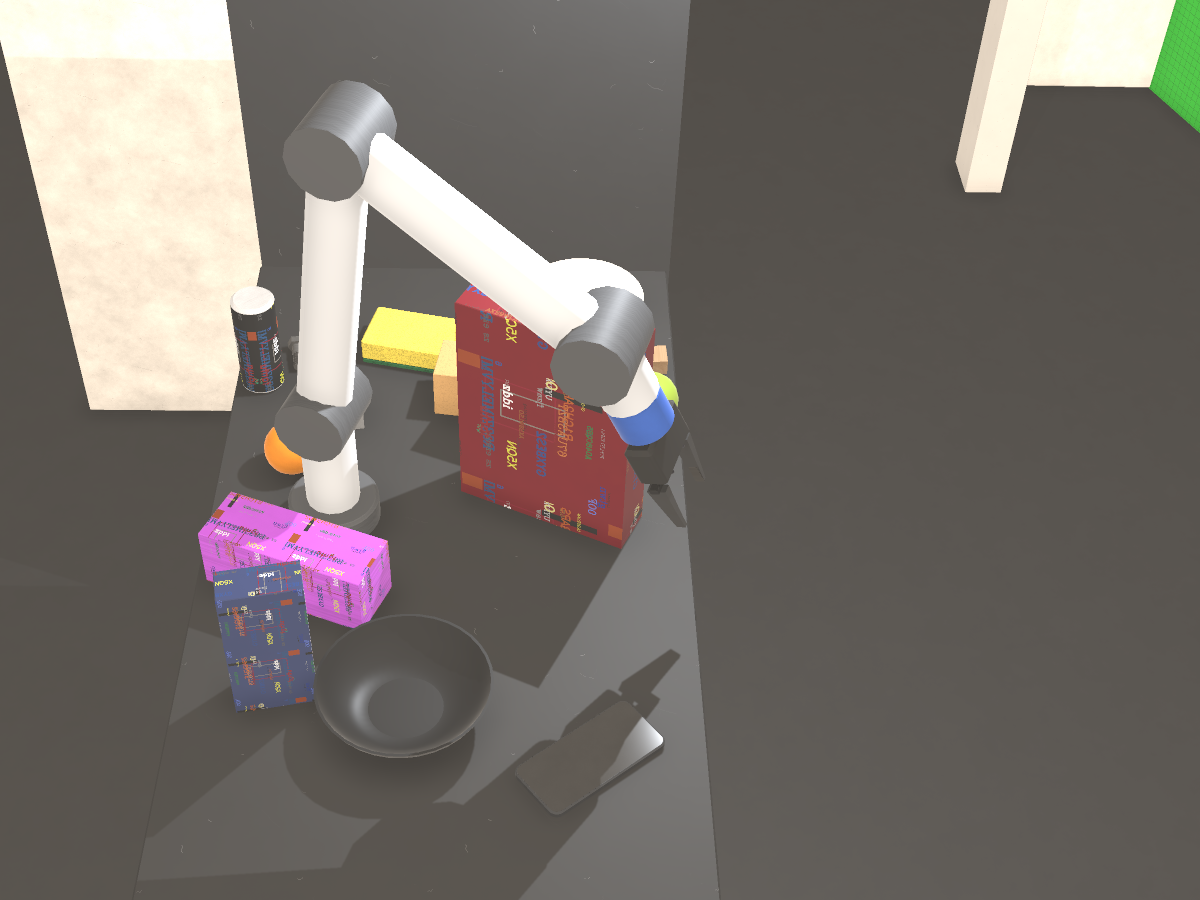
the box at pixel (265, 635) depth (from camera): 163 centimetres.
viewer distance to the sponge at pixel (406, 339): 209 centimetres.
closer one (the spot at (159, 409), the spot at (669, 811)): The spot at (669, 811).
the spot at (189, 579) depth estimate: 304 centimetres.
the spot at (508, 443) depth estimate: 186 centimetres.
closest between the spot at (689, 358) and the spot at (81, 617): The spot at (81, 617).
